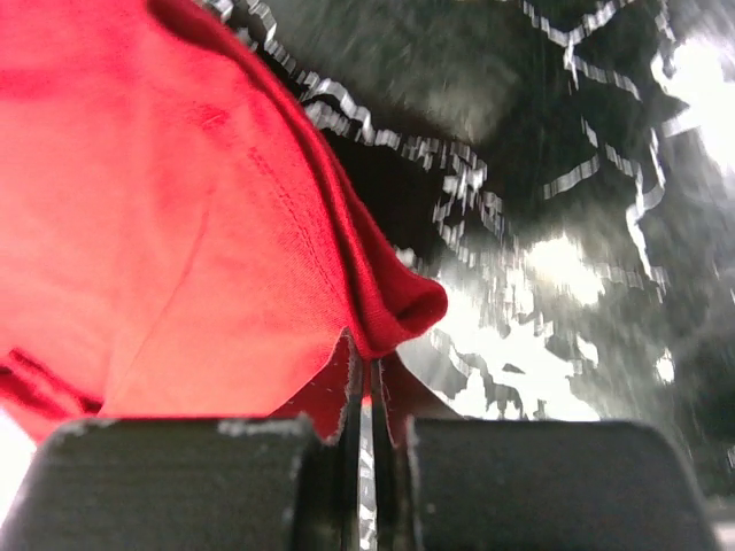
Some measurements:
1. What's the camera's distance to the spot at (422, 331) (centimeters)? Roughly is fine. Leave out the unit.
15
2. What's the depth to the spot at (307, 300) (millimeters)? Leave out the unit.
181
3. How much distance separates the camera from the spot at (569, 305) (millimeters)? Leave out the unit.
147
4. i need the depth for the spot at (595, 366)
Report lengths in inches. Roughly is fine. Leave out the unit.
6
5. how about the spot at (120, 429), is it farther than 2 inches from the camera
No.
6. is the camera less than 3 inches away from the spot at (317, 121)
No.
